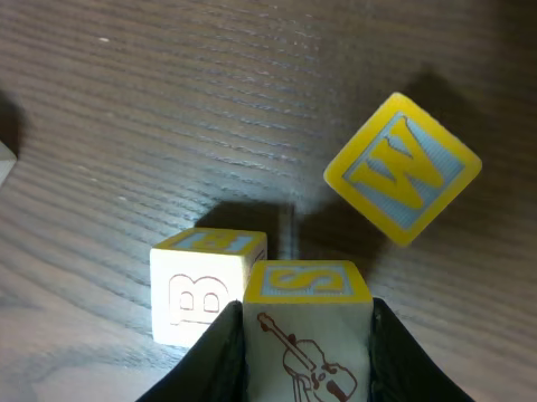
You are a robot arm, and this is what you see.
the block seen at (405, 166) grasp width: 3.0 cm.
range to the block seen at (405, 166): 9.3 cm.
